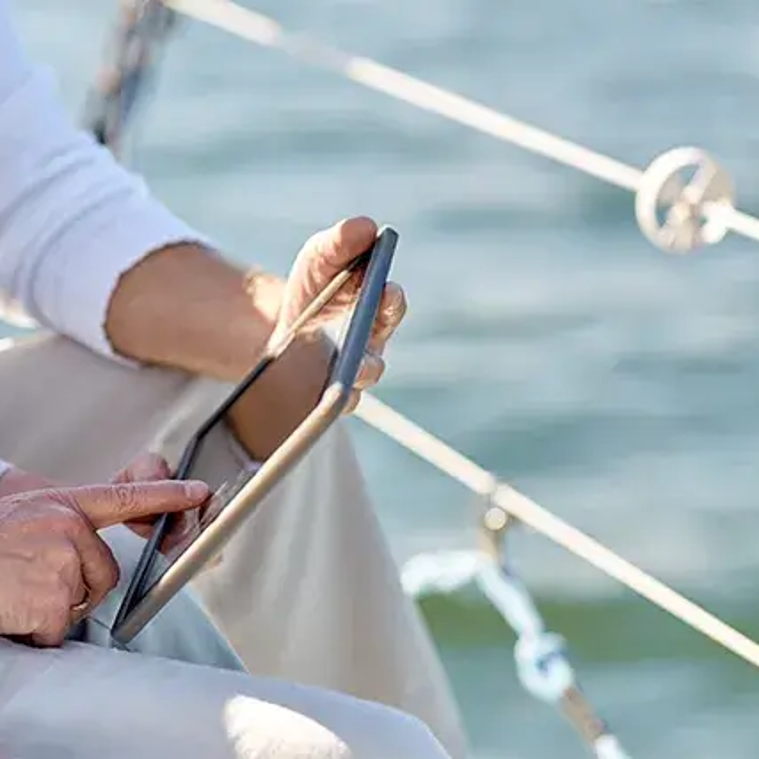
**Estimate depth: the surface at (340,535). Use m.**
It's 2.182m away.

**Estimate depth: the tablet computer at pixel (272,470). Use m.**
It's 1.747m away.

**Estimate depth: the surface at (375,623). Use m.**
It's 2.178m away.

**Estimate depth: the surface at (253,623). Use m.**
It's 2.185m away.

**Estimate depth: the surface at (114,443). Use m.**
It's 2.197m away.

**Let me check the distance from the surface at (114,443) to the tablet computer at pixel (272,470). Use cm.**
I'd say 45.9cm.

